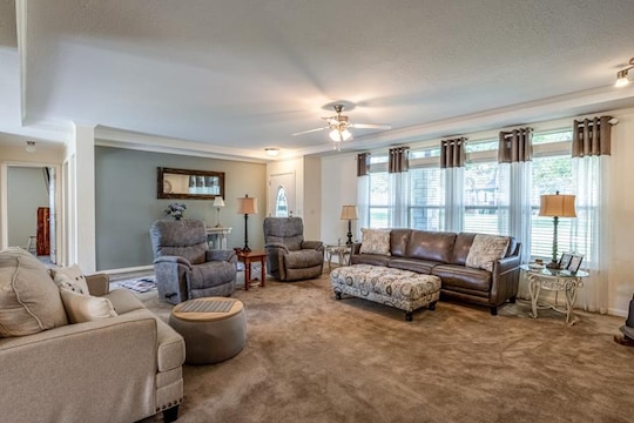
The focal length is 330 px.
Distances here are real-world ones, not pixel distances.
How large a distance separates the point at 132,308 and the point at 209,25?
2.10 m

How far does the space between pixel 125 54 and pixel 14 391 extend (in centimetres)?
240

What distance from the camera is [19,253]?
7.53 ft

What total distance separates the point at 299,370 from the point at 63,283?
5.82 ft

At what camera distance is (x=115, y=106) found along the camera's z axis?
12.9 ft

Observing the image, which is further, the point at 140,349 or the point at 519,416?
the point at 519,416

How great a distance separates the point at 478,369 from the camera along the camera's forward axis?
2673 mm

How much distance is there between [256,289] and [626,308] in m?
4.54

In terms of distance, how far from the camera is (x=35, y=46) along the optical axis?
7.87ft

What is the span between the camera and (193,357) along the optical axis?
255cm

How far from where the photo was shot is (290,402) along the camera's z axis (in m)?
2.14

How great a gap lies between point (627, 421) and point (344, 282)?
2709mm

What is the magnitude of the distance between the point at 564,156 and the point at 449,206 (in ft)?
5.10

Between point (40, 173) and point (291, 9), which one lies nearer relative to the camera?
point (291, 9)

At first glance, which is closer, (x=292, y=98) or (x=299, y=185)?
(x=292, y=98)

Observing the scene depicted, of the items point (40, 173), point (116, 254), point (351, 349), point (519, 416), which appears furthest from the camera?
point (40, 173)

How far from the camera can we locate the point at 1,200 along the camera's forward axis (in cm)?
599

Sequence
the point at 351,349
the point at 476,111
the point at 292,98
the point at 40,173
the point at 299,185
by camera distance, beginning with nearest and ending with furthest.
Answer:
the point at 351,349 → the point at 292,98 → the point at 476,111 → the point at 299,185 → the point at 40,173

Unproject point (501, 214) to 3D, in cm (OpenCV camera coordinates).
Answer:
(263, 4, 492)

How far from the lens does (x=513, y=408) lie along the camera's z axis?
218 centimetres

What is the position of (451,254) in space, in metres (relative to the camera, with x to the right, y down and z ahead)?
(1.89, 0.61, 4.82)

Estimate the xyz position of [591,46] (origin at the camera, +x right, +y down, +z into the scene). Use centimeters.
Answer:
(209, -126, 269)

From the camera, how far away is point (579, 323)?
3776mm
